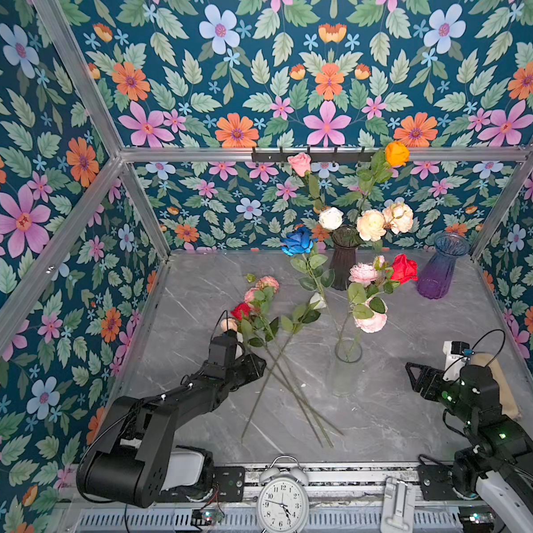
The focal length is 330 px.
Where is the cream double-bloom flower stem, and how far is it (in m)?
(372, 224), 0.776 m
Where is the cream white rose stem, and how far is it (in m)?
(310, 311), 1.027 m
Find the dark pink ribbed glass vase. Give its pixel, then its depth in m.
(344, 240), 0.930 m
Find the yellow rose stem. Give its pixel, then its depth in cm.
(396, 153), 86.1 cm
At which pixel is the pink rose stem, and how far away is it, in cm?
(300, 163), 84.5 cm
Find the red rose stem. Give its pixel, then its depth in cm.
(404, 269), 59.5 cm
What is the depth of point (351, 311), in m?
0.667
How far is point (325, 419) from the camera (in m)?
0.846
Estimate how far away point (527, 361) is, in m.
0.997
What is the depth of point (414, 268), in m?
0.609
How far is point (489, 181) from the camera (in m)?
1.035
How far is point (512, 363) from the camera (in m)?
0.950
